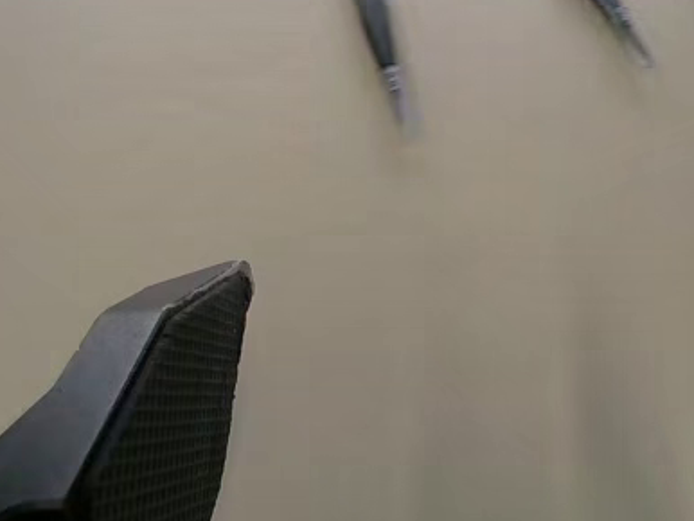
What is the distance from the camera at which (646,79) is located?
199 mm

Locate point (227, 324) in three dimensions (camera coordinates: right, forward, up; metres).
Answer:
(-0.015, 0.096, -0.008)

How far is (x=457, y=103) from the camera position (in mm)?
197

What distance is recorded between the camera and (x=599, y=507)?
0.132m

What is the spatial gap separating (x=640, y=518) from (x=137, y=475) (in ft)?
0.329

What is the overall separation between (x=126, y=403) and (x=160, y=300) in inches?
0.69

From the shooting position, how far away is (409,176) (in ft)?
0.600

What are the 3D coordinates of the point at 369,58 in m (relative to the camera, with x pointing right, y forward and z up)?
(0.007, 0.210, 0.061)

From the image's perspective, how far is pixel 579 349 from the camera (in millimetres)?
149

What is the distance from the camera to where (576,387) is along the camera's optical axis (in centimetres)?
14.5

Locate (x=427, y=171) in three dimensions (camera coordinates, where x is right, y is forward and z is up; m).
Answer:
(0.021, 0.183, 0.024)

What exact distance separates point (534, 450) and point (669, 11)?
0.158 metres

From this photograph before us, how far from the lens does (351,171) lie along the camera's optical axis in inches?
7.29

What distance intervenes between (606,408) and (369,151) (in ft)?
0.294

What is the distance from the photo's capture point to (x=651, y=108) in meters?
0.192

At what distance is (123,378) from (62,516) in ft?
0.044

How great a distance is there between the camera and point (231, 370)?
96 mm
